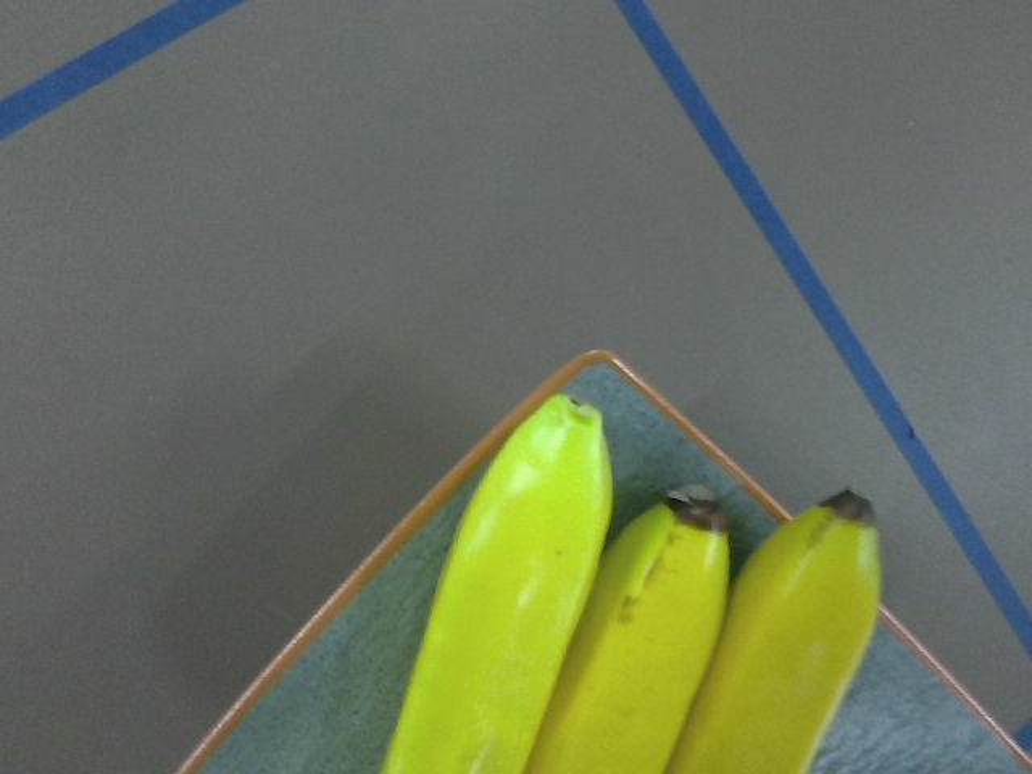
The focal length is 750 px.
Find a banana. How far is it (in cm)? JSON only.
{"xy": [521, 563], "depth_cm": 16.9}
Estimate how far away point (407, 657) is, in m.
0.196
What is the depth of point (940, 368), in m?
0.294
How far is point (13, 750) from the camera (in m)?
0.224
